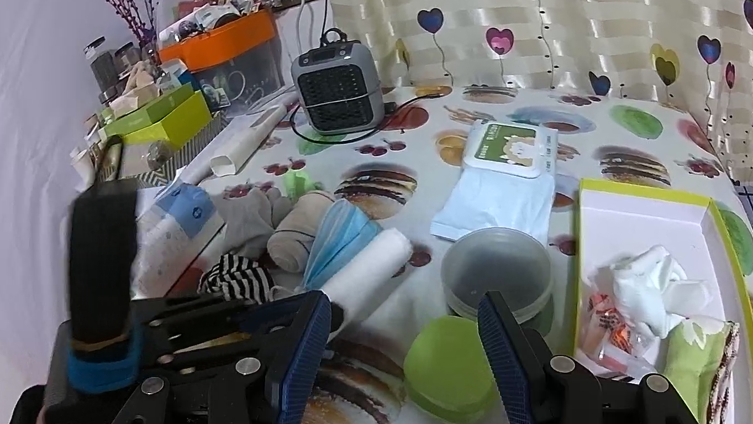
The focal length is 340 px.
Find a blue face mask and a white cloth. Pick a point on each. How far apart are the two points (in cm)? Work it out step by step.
Blue face mask: pixel (346, 230), depth ≈ 28.3 cm
White cloth: pixel (653, 292), depth ≈ 16.0 cm
Offset across the image ≈ 20.0 cm
Depth offset = 28.3 - 16.0 = 12.3 cm
Distance = sqrt(offset across the image^2 + depth offset^2) = sqrt(20.0^2 + 12.3^2) = 23.5 cm
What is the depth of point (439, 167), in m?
0.39
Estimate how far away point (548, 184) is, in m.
0.25
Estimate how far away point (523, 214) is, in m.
0.24
